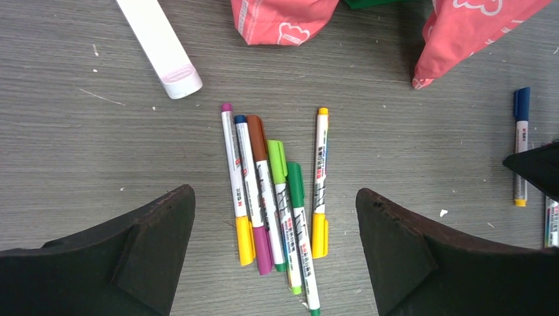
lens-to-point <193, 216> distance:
14.7 centimeters
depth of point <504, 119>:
33.2 centimeters
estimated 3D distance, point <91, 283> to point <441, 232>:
9.6 centimeters
